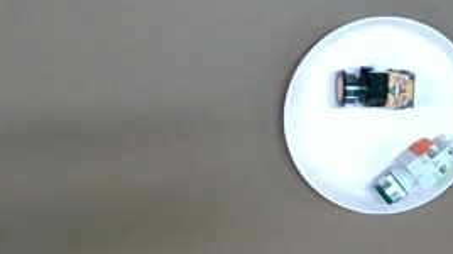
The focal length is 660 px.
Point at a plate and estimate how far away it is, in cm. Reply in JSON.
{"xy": [340, 148], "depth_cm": 62.3}
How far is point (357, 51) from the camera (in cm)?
61.0
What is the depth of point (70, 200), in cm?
62.9
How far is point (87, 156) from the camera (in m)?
0.62
